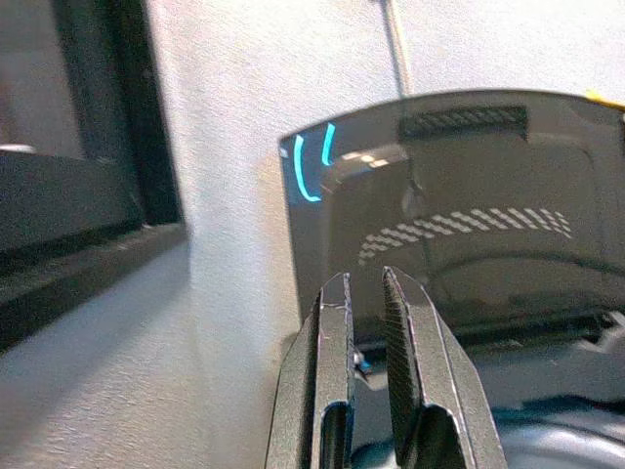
[request] Let me know the depth of the grey wall near (x=234, y=88). Don't use digits.
[reply] fifty-eight centimetres
[request] How far into the scene is the spot at (x=418, y=407), counting from the camera? Don't use digits.
[reply] seven centimetres
[request] Tell me which of the spot at (x=55, y=48) and the spot at (x=144, y=399) is more distant from the lens.
[reply] the spot at (x=55, y=48)
[request] quick q: the spot at (x=406, y=94) farther from cam than the spot at (x=469, y=198)? (yes/no)
[reply] yes
